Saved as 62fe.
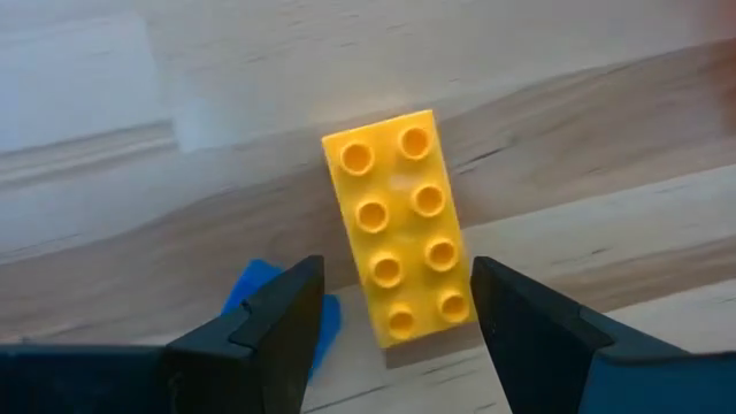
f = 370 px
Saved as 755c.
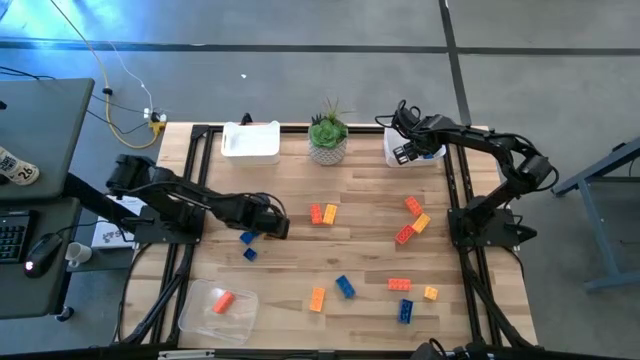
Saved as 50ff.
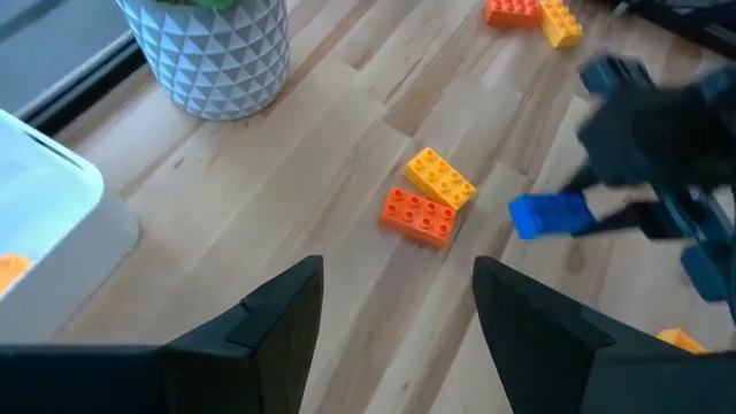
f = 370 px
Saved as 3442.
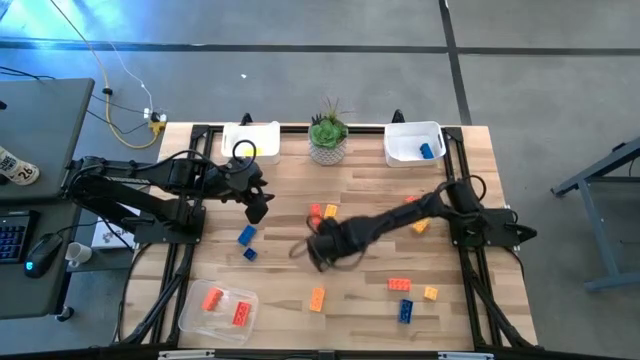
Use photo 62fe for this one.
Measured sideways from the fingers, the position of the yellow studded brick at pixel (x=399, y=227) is 2 mm left.
